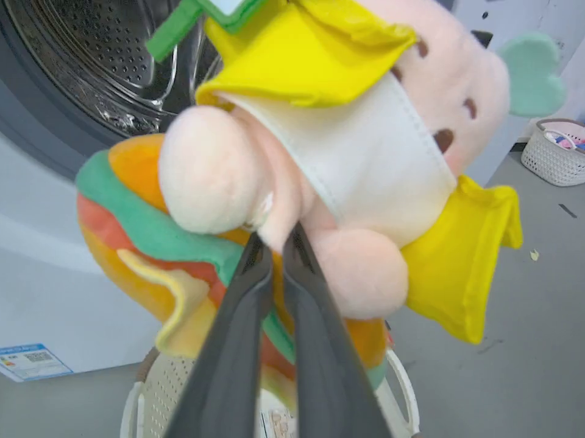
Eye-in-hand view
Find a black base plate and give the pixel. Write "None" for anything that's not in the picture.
None

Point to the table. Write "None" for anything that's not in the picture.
None

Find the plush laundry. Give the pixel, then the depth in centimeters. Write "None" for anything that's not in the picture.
(326, 152), 9.4 centimeters

